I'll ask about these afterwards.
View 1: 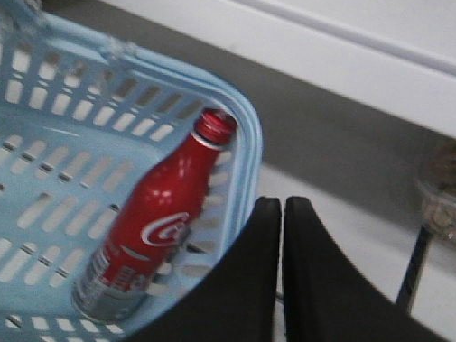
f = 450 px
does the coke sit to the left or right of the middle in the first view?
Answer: left
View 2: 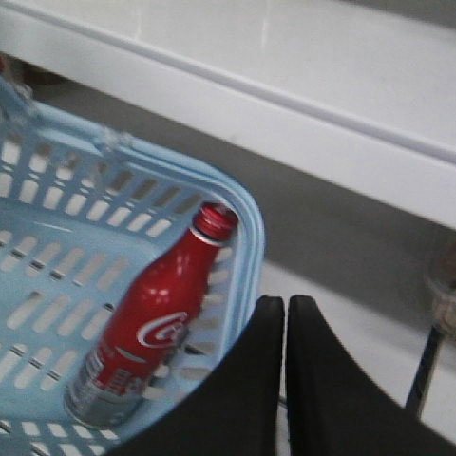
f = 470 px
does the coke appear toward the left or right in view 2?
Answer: left
